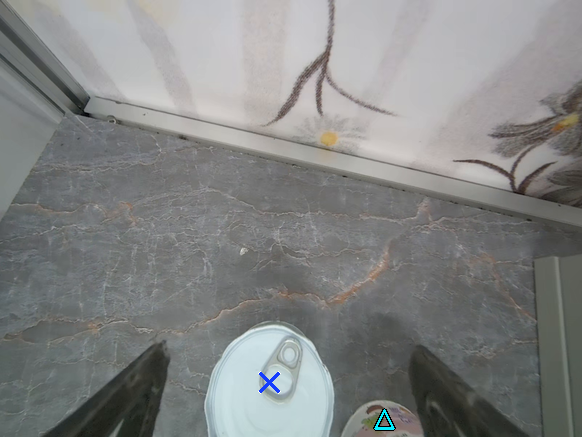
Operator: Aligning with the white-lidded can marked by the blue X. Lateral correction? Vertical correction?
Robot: You'd go 9 millimeters left and 60 millimeters down.
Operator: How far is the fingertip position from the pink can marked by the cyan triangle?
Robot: It measures 130 millimeters.
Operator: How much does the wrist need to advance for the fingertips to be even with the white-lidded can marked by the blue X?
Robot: 27 millimeters along the approach axis.
